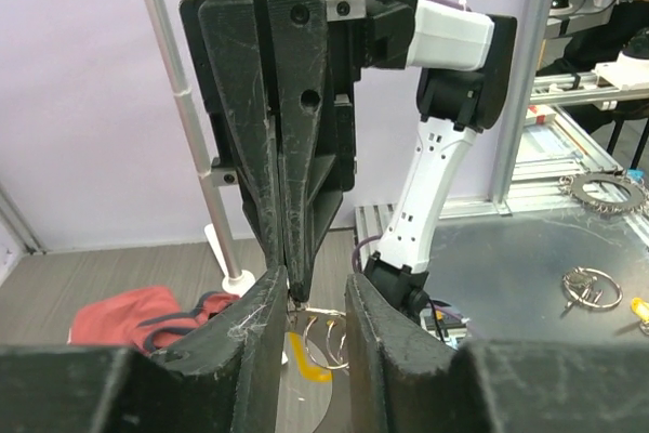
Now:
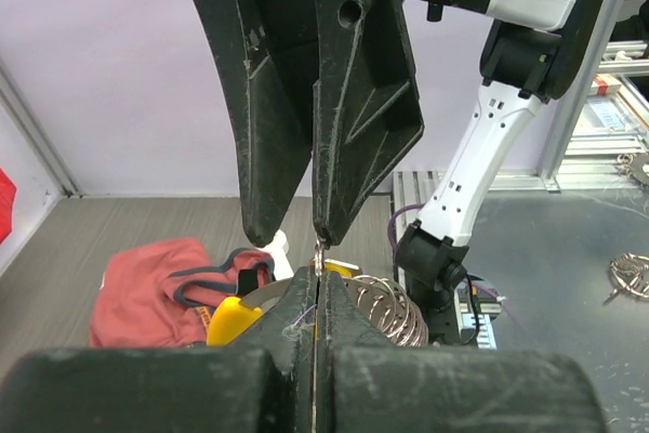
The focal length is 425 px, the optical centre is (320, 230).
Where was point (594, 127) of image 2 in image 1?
[536, 153]
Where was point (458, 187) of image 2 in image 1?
[410, 218]
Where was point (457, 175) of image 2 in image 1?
[407, 206]
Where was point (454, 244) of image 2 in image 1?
[413, 271]
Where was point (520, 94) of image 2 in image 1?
[455, 127]
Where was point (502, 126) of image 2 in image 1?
[443, 157]
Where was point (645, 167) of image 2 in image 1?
[584, 186]
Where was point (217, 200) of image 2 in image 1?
[185, 247]
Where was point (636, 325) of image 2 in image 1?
[591, 334]
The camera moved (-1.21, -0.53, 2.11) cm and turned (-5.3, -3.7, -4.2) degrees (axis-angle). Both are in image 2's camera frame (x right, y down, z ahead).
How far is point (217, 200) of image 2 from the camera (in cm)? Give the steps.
In image 1: (185, 247)
Lens distortion: small
With the camera's turn undone = (185, 247) rotated by (5.3, 3.7, 4.2) degrees = (215, 199)
Disparity in x = 215 − 217 = -2 px, too small to triangulate
Depth ≈ 85.1 cm
